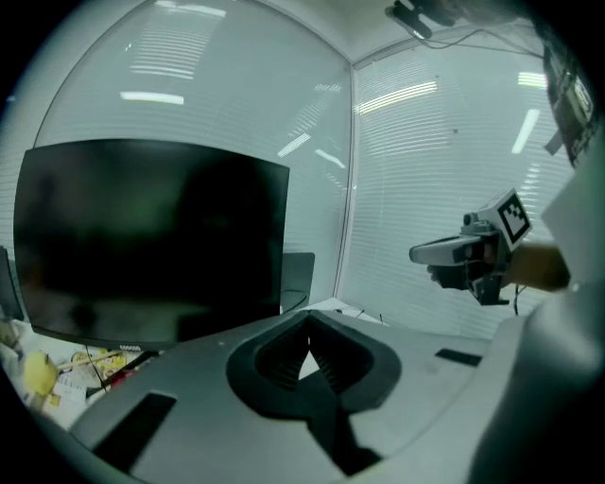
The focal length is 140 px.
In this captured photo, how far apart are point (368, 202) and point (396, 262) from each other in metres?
0.289

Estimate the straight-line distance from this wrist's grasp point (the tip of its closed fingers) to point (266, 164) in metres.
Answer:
0.249

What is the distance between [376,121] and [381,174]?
11.92 inches

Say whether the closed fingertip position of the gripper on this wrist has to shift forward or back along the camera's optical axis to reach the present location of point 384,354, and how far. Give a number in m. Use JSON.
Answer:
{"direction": "back", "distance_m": 0.062}

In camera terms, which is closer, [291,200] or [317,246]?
[291,200]

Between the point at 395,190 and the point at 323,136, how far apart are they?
382mm

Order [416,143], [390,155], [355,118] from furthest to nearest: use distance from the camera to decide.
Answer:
[355,118], [390,155], [416,143]

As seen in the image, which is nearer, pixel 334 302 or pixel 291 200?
pixel 291 200

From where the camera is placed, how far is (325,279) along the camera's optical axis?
656 millimetres

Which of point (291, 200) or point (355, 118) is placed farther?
point (355, 118)

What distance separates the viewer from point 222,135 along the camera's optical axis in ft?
1.029

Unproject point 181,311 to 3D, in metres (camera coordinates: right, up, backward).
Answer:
(-0.199, -0.114, -0.174)

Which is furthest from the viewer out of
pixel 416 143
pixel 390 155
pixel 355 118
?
pixel 355 118

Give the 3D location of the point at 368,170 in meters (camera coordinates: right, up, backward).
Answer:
(0.304, 0.333, -0.603)

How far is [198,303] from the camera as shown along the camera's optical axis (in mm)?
191

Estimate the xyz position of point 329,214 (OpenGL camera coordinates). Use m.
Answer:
(0.111, 0.117, -0.613)

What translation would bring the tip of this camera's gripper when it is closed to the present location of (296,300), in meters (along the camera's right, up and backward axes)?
(-0.037, -0.169, -0.400)

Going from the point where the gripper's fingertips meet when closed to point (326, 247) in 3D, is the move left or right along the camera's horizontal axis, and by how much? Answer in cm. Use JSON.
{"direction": "right", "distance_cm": 9.3}

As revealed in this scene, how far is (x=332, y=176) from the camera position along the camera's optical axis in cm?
59.6

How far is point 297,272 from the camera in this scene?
1.620ft

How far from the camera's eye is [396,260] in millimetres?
506

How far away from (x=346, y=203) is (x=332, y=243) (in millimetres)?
211

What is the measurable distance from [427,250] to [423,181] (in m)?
0.460

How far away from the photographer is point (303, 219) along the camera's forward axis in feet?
1.746

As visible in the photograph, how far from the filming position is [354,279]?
65.4 cm

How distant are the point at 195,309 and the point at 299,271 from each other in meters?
0.349

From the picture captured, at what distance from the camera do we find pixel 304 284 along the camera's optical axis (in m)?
0.525
